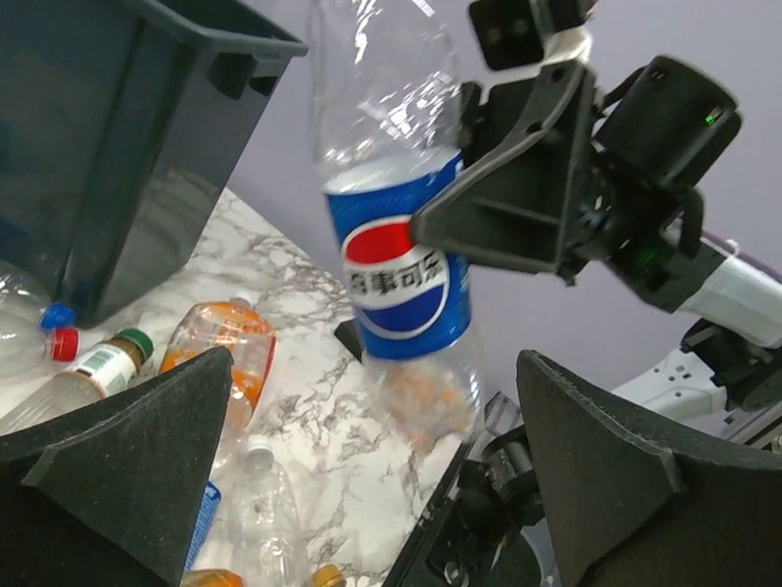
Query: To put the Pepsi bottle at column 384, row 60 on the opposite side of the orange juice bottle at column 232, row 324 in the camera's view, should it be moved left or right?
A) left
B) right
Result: A) left
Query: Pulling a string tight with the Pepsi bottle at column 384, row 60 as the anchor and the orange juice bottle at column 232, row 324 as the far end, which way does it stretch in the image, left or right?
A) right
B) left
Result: B) left
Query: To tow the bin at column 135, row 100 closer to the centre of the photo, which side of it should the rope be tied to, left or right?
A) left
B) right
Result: B) right
